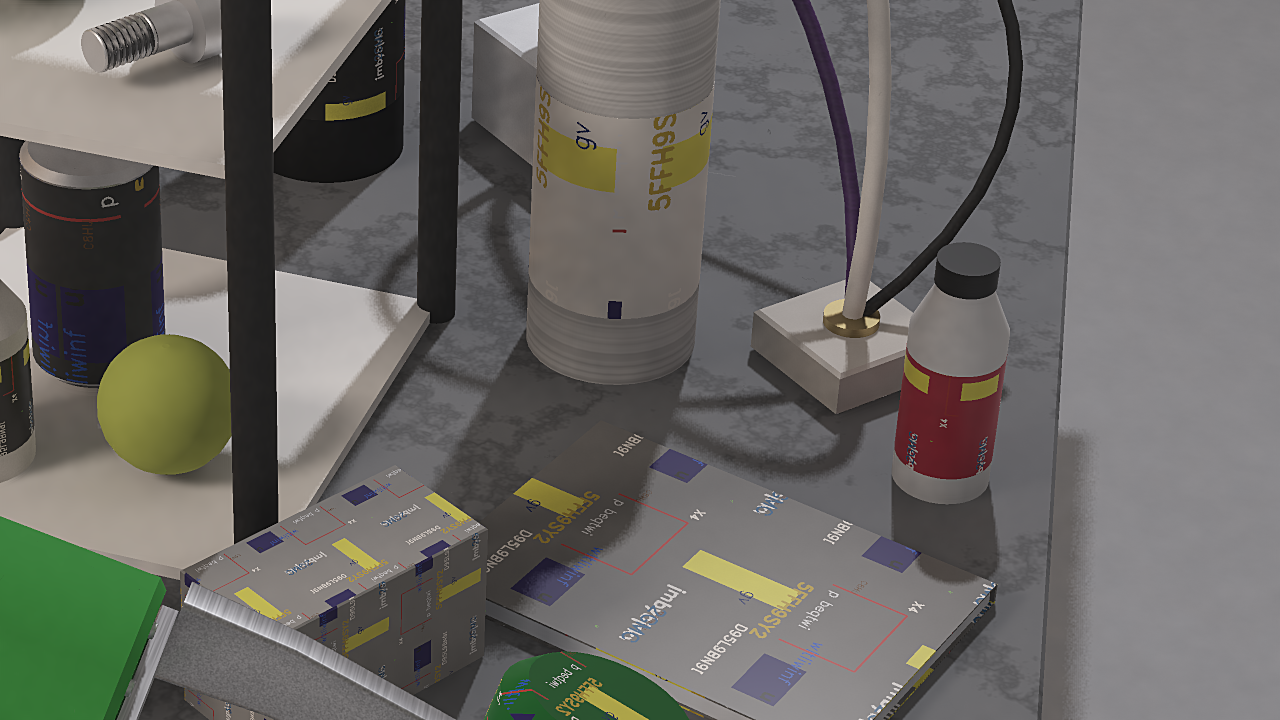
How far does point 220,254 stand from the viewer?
5.420ft

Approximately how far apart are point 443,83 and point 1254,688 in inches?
60.12

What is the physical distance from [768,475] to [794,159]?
1.022ft

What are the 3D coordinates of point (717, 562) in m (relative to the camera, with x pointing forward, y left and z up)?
(1.431, -0.036, -0.094)

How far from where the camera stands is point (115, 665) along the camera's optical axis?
0.840 meters

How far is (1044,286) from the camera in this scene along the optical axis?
5.478ft

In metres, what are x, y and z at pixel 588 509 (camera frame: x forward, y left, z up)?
(1.460, 0.024, -0.071)

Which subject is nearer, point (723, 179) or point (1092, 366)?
point (723, 179)

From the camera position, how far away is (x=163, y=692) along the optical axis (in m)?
1.352

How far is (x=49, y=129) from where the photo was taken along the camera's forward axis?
1.304 meters

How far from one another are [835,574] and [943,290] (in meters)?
0.143

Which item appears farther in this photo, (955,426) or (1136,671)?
(1136,671)

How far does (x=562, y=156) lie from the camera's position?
1.507m

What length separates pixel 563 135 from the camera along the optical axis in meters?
1.501

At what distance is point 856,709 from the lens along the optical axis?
134.9cm

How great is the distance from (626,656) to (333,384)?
25.7 cm

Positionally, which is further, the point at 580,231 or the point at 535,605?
the point at 580,231

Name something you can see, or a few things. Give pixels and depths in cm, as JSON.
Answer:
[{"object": "box", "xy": [364, 582], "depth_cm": 130.7}, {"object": "bolt", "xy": [156, 34], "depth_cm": 133.1}]
